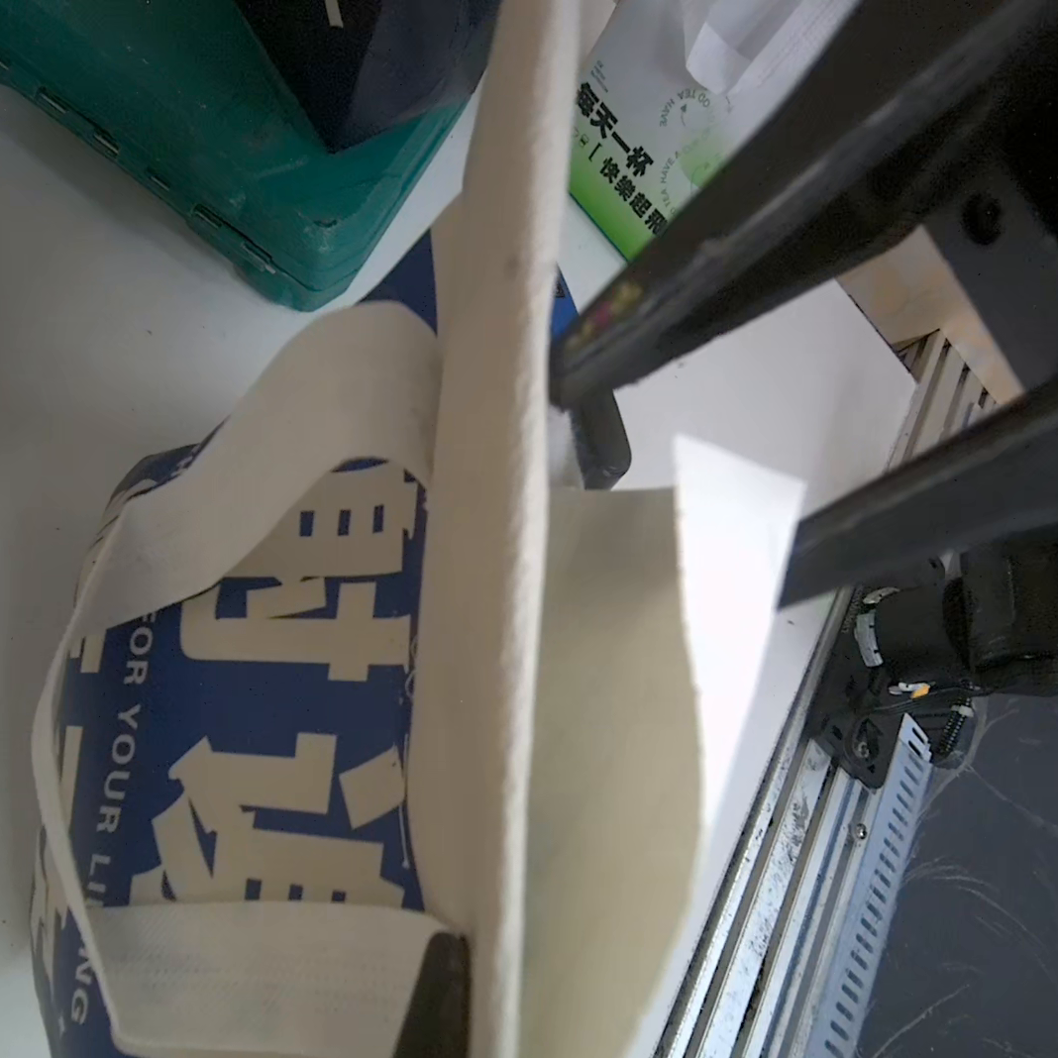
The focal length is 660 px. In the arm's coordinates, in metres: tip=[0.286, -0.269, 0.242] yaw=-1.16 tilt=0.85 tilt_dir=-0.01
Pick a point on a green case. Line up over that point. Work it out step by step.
Green case: pixel (152, 76)
Spot straight below the gripper: (269, 856)
Gap right in the picture ≈ -0.083 m
Gap up in the picture ≈ 0.296 m
Picture right, in the arm's axes = (cos(yaw), sin(yaw)) = (cos(-1.16), sin(-1.16)) = (0.399, -0.917)
Picture up, in the arm's axes = (-sin(yaw), cos(yaw)) = (0.917, 0.399)
Move = gap right × picture right + gap up × picture up = -0.083 × (0.399, -0.917) + 0.296 × (0.917, 0.399) = (0.238, 0.194) m
New position = tip + move = (0.286, -0.269) + (0.238, 0.194) = (0.524, -0.075) m
Length of the move = √(0.238² + 0.194²) = 0.307 m
Lined up to begin with (within 0.02 m)? 0.307 ≥ 0.02, so no
